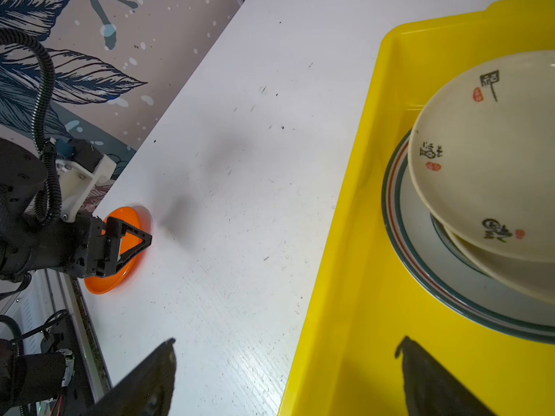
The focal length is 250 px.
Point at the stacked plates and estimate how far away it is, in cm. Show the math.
Location: (526, 157)
Edges: (511, 55), (511, 334)
Apparent size = 334 − 55 = 279 px
True size ≈ 19.6 cm
Depth = focal length × true size / apparent size = 250 × 19.6 / 279 = 17.6 cm
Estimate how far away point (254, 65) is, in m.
0.467
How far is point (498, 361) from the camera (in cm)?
19.7
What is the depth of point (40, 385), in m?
0.360
